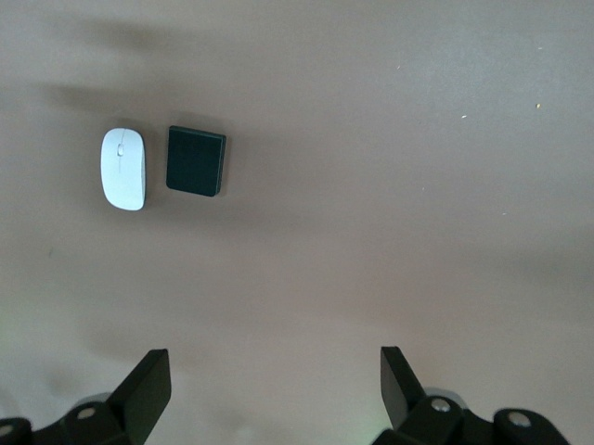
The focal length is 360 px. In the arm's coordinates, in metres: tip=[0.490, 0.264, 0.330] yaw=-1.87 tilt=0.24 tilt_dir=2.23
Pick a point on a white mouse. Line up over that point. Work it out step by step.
White mouse: pixel (122, 148)
Spot straight below the gripper: (323, 192)
Offset right in the picture ~ -0.257 m
Offset up in the picture ~ 0.060 m
Picture right, in the arm's axes = (cos(yaw), sin(yaw)) = (cos(-1.87), sin(-1.87)) = (-0.295, -0.956)
Picture up, in the arm's axes = (-sin(yaw), cos(yaw)) = (0.956, -0.295)
Move = offset right * picture right + offset up * picture up = -0.257 * (-0.295, -0.956) + 0.060 * (0.956, -0.295) = (0.133, 0.228) m
Goal = tip + move = (0.490, 0.264) + (0.133, 0.228) = (0.623, 0.492) m
Distance to move = sqrt(0.133**2 + 0.228**2) = 0.264 m
Lined up already (within 0.02 m)? 0.264 >= 0.02, so no
